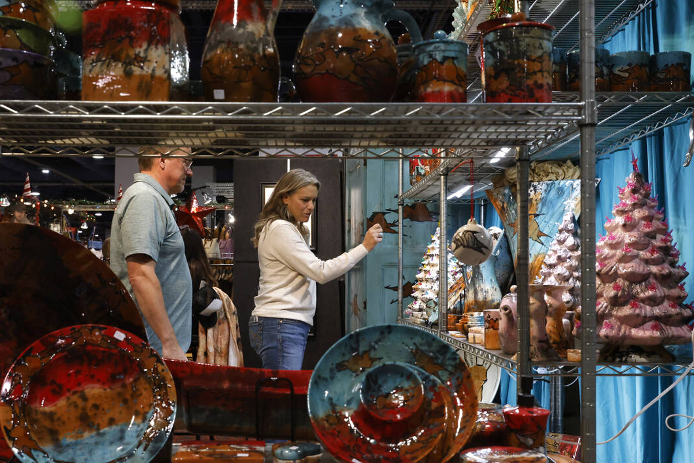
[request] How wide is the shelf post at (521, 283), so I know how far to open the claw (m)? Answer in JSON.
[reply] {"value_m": 0.02}
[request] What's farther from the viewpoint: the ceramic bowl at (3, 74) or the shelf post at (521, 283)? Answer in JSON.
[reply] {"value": "shelf post"}
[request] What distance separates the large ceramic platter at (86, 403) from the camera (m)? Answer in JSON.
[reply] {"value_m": 1.60}
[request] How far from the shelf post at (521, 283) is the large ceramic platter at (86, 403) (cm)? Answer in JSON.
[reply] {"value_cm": 86}
